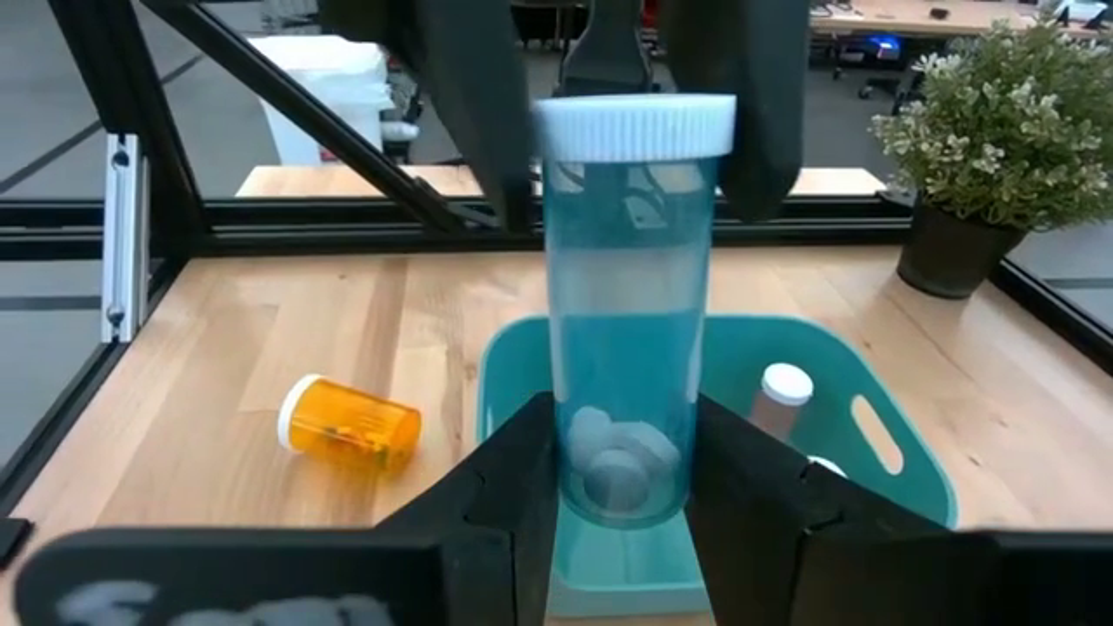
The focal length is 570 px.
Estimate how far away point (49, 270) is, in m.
0.467
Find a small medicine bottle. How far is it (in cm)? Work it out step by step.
Pixel: (353, 428)
Opposite edges: (281, 405), (415, 449)
Size in pixels = √((415 - 281)² + (449 - 405)²) = 141 px
Actual size ≈ 7.6 cm
Distance = focal length × actual size / size in pixels = 570 × 7.6 / 141 = 30.7 cm
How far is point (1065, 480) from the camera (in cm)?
34.4
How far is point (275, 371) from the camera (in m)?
0.378
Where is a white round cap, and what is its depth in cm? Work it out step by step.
Pixel: (632, 127)
Opposite edges: (539, 128), (733, 128)
Size in pixels = 733 - 539 = 194 px
Actual size ≈ 2.3 cm
Distance = focal length × actual size / size in pixels = 570 × 2.3 / 194 = 6.8 cm
